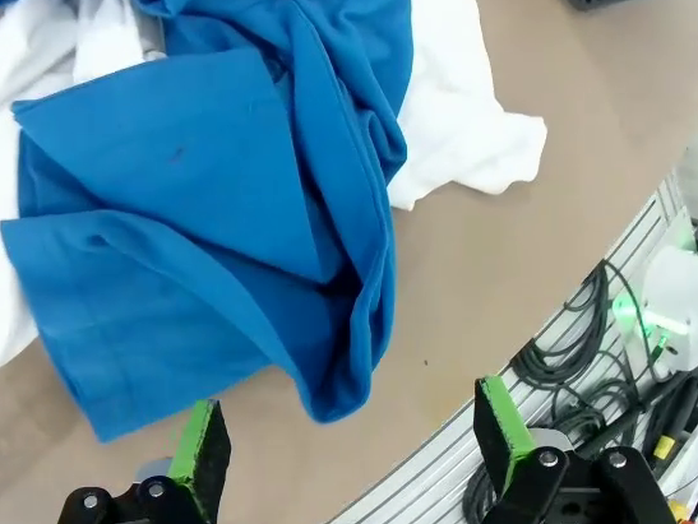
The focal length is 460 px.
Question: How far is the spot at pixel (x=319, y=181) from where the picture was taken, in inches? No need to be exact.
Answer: 8 in

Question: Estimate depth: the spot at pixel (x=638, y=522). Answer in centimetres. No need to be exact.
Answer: 7 cm

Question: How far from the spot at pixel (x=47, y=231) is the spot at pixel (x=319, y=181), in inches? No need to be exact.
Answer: 5 in

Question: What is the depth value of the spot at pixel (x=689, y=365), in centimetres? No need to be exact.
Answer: 55 cm

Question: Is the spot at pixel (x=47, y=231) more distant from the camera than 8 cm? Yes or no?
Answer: yes

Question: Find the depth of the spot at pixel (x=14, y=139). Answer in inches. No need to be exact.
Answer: 6 in

